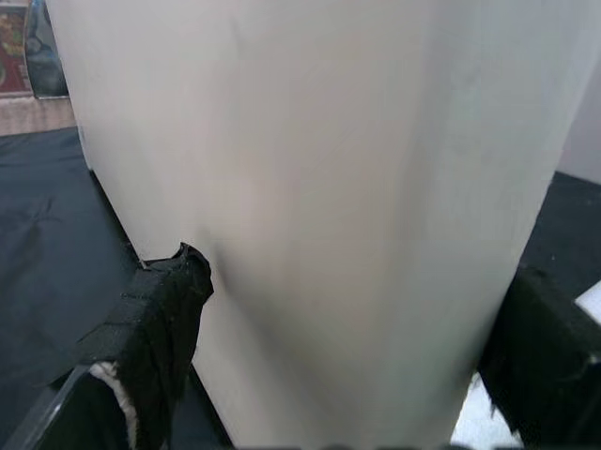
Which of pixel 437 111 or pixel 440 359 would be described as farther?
pixel 440 359

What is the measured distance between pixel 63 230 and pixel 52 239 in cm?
1.6

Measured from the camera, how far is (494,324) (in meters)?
0.076

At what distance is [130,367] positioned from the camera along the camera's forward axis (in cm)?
6.1

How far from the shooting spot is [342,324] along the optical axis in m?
0.066

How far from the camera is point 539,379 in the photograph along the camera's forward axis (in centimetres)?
6.8

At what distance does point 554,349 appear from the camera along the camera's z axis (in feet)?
0.211

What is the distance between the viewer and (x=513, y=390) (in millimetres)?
74

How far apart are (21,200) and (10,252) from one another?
10.7 centimetres

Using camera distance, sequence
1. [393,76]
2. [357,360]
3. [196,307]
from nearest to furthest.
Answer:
[393,76], [357,360], [196,307]

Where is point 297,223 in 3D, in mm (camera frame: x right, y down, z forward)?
(-1, 0, 68)

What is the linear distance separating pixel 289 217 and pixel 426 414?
0.153ft

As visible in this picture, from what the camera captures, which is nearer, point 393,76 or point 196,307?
point 393,76

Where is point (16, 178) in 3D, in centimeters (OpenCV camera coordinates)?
(-32.4, -5.4, 42.9)

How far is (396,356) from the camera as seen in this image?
0.062 m

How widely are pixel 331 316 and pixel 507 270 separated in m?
0.033

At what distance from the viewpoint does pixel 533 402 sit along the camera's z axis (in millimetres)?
69

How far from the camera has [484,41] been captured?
0.044 metres

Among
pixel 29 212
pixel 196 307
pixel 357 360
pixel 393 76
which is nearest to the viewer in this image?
pixel 393 76

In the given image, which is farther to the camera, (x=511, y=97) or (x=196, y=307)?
(x=196, y=307)

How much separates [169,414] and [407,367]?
4.7cm

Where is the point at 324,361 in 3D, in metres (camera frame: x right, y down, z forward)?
(0.004, 0.026, 0.074)
